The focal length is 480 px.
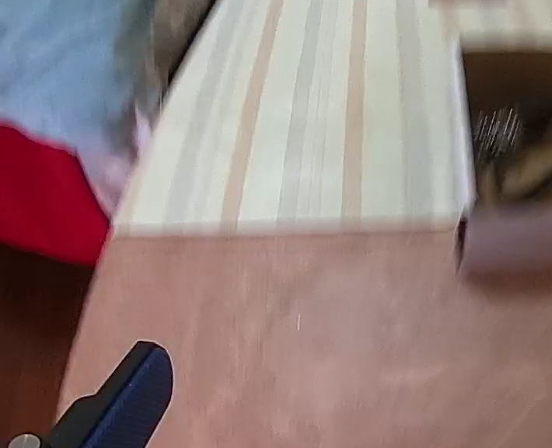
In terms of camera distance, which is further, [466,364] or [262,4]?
[262,4]

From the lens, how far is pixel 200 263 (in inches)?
12.31

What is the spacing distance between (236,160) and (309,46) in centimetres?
12.5

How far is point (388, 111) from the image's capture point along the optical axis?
1.088 ft

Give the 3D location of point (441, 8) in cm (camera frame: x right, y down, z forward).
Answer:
(14.1, -19.2, 37.3)

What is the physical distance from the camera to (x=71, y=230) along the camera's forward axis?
0.598m

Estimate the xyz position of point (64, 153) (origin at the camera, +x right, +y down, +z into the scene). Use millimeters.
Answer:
(-223, -70, 459)

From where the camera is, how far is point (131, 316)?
308mm

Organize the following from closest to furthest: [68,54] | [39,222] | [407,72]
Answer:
[407,72] < [68,54] < [39,222]

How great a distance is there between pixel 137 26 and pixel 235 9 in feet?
0.328

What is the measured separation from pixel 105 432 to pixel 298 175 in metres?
0.260

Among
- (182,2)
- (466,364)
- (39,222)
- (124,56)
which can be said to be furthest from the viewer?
(39,222)

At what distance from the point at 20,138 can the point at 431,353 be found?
1.467 ft

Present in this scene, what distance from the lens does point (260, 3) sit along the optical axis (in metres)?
0.441

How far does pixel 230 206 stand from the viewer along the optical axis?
1.076 feet

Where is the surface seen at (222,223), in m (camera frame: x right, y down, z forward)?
(-0.036, 0.000, 0.323)

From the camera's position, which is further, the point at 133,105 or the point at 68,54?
the point at 133,105

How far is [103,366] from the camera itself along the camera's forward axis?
0.971 feet

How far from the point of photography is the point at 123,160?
0.468 metres

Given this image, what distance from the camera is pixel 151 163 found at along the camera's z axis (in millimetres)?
370

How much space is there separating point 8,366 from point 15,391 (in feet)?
0.202

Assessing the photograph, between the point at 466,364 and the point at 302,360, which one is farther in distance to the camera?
the point at 302,360

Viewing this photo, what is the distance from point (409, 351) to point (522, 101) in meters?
0.180
